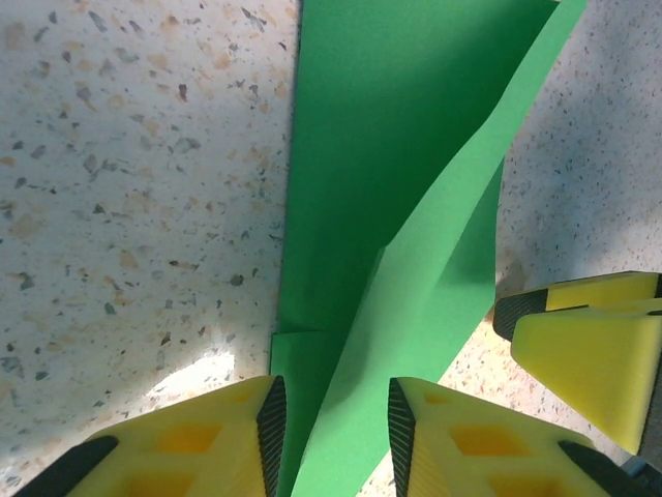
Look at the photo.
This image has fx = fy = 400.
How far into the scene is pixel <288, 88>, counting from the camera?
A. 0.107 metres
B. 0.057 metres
A. 0.107 metres

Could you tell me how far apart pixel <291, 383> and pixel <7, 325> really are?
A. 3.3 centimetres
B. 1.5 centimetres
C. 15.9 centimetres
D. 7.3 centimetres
D. 7.3 centimetres

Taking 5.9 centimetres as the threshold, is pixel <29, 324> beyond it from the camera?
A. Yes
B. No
A. Yes

